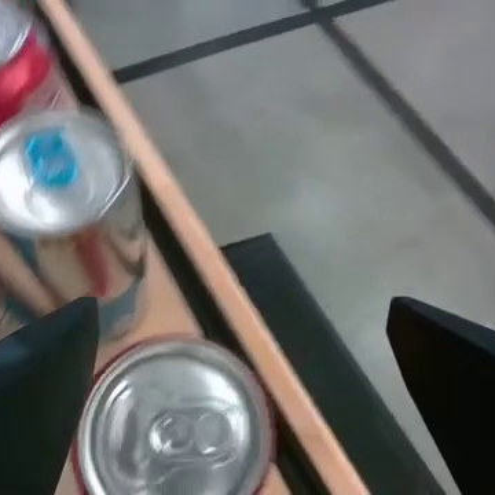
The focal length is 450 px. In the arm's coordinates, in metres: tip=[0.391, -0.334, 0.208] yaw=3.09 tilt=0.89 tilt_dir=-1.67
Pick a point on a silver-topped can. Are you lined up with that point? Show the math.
Silver-topped can: pixel (175, 421)
Spot straight below the gripper: (241, 357)
Offset right in the image ≈ -0.019 m
Offset up in the image ≈ -0.019 m
Image right, in the arm's axes = (cos(yaw), sin(yaw)) = (cos(3.09), sin(3.09)) = (-0.999, 0.052)
Image up, in the arm's axes = (-sin(yaw), cos(yaw)) = (-0.052, -0.999)
Move = offset right * image right + offset up * image up = -0.019 * (-0.999, 0.052) + (-0.019) * (-0.052, -0.999) = (0.020, 0.018) m
Target = tip + move = (0.391, -0.334) + (0.020, 0.018) = (0.411, -0.316) m
Distance to move = sqrt(0.020^2 + 0.018^2) = 0.027 m
Lined up (within 0.02 m)? 0.027 >= 0.02, so no
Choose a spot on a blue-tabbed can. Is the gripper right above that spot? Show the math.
Blue-tabbed can: pixel (51, 173)
Spot straight below the gripper: (241, 357)
Offset right in the image ≈ -0.064 m
Offset up in the image ≈ 0.057 m
Image right, in the arm's axes = (cos(yaw), sin(yaw)) = (cos(3.09), sin(3.09)) = (-0.999, 0.052)
Image up, in the arm's axes = (-sin(yaw), cos(yaw)) = (-0.052, -0.999)
Move = offset right * image right + offset up * image up = -0.064 * (-0.999, 0.052) + 0.057 * (-0.052, -0.999) = (0.061, -0.060) m
Target = tip + move = (0.391, -0.334) + (0.061, -0.060) = (0.452, -0.394) m
Distance to move = sqrt(0.061^2 + (-0.060)^2) = 0.086 m
Lined up (within 0.02 m)? 0.086 >= 0.02, so no
